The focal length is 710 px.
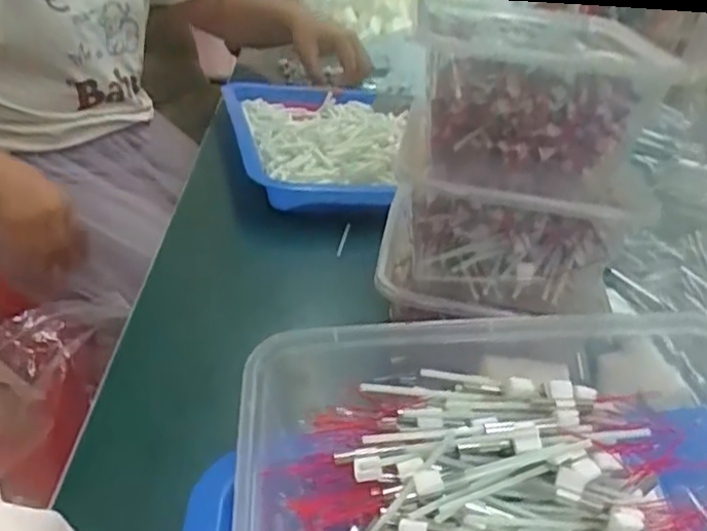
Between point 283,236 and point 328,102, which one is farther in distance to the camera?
point 328,102

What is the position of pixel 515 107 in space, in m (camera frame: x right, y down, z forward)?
(0.077, -0.076, 0.343)

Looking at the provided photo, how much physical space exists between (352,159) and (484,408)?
1.380ft

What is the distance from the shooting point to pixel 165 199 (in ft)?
3.285

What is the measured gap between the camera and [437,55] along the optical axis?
335mm

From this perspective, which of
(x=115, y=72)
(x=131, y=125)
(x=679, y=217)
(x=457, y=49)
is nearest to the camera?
(x=457, y=49)

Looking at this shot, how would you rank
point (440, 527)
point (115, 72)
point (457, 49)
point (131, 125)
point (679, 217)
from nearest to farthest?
1. point (440, 527)
2. point (457, 49)
3. point (679, 217)
4. point (115, 72)
5. point (131, 125)

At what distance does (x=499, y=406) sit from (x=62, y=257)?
2.350ft

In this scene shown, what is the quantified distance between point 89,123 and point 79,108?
0.123 ft

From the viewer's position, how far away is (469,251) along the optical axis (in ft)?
1.174

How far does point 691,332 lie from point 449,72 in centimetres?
17.2

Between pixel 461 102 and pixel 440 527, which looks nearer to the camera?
pixel 440 527

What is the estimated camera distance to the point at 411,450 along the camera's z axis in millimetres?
229

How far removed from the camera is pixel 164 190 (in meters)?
1.002

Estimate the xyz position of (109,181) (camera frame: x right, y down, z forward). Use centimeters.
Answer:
(-32.4, -11.2, 93.8)

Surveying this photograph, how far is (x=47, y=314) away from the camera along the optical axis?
77.4cm

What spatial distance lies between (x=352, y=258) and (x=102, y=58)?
522mm

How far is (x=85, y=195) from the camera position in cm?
88.6

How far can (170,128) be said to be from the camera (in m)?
1.062

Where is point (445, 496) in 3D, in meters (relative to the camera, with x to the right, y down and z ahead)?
(0.028, 0.070, 0.216)

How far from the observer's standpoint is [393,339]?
0.826 ft

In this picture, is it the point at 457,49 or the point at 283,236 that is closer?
the point at 457,49
